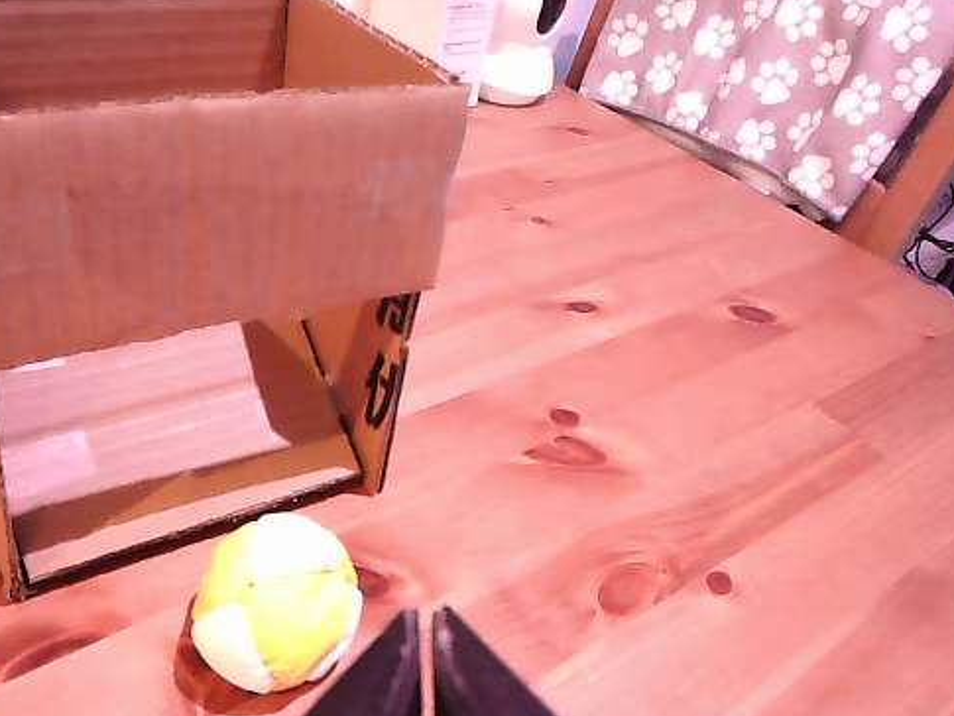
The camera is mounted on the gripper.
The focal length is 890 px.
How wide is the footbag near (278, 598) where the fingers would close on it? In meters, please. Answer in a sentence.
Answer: The footbag near (278, 598) has a width of 0.053 m.
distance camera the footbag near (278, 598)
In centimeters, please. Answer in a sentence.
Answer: The footbag near (278, 598) sits 27.2 cm from the camera.
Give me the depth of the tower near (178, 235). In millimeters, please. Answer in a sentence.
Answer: The tower near (178, 235) sits 240 mm from the camera.
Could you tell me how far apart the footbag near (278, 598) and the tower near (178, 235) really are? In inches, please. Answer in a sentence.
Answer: A straight line from the footbag near (278, 598) to the tower near (178, 235) would be 4.4 in long.
